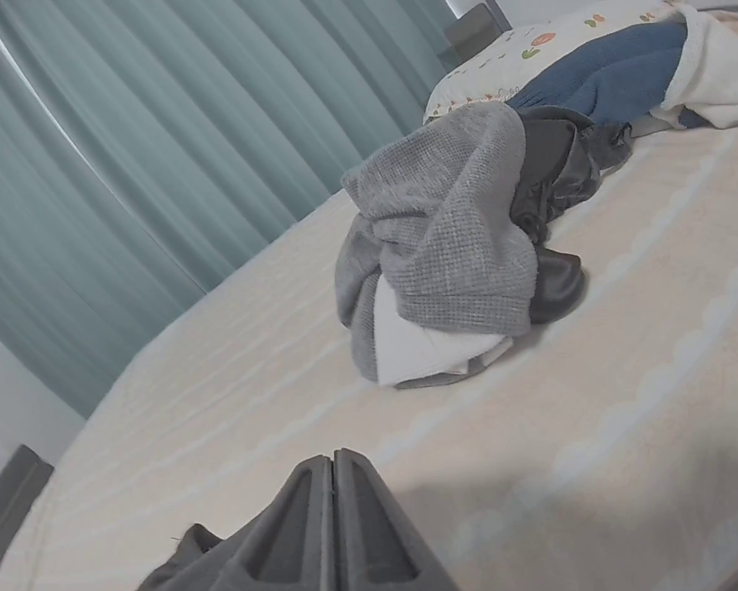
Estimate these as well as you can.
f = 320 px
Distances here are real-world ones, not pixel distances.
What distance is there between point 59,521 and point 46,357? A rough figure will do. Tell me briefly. approx 1.8 metres
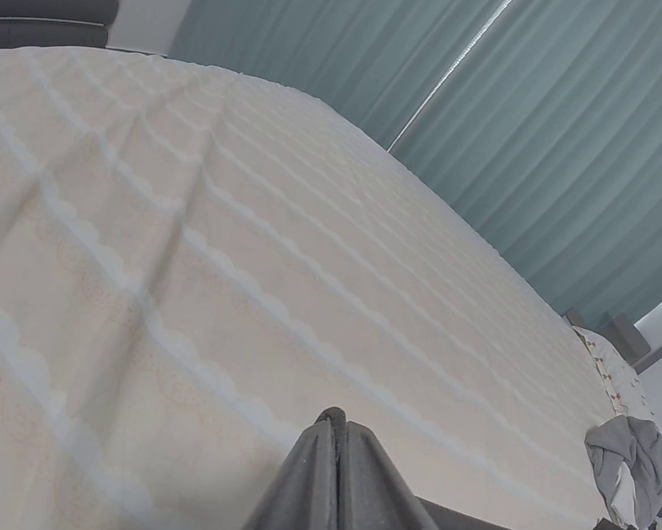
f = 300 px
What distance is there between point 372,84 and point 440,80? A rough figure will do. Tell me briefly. approx 0.3 metres
